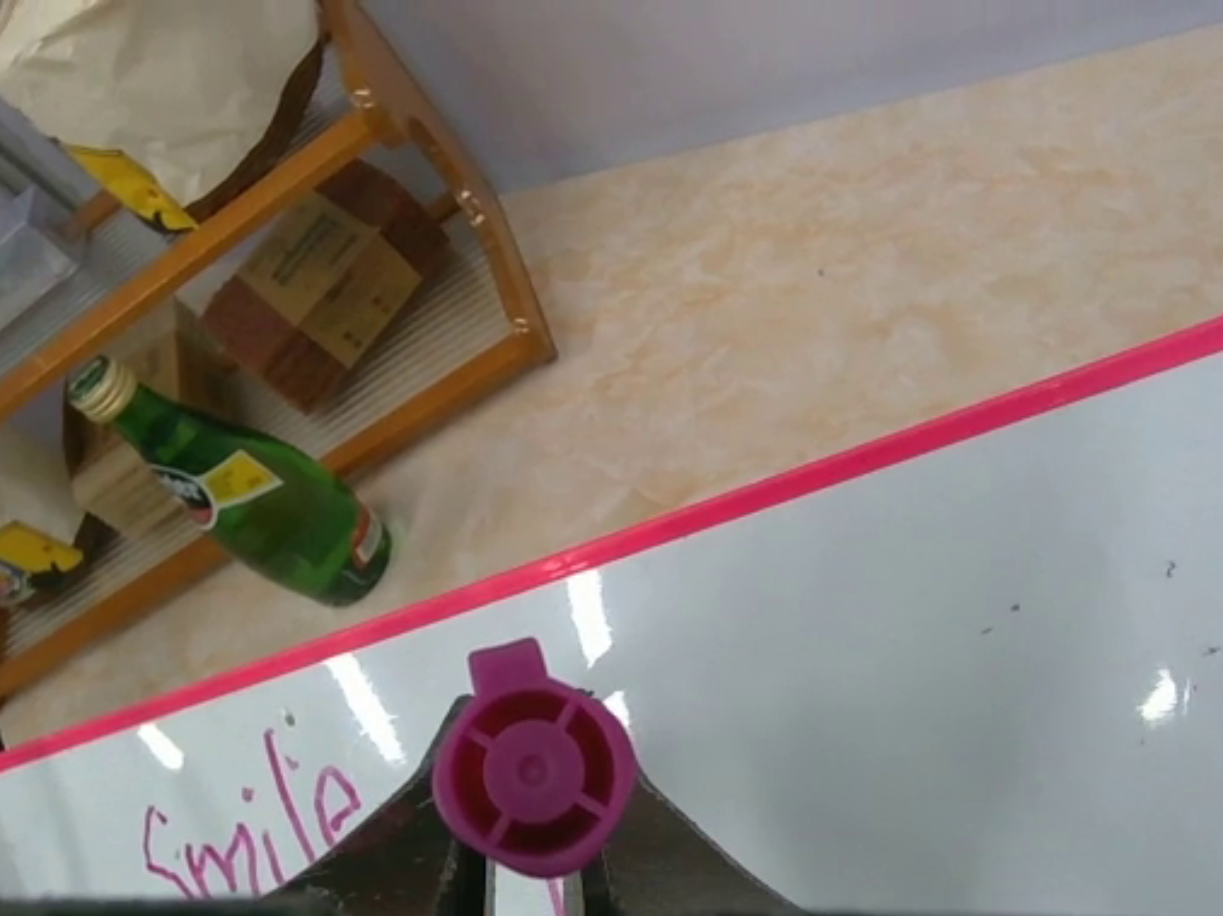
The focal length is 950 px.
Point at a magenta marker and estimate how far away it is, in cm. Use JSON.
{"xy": [537, 774], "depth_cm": 7.9}
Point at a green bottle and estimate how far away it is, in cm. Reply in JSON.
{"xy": [225, 496], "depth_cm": 46.3}
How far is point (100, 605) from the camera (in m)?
0.636
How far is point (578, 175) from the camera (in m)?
0.628
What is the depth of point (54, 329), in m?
0.549
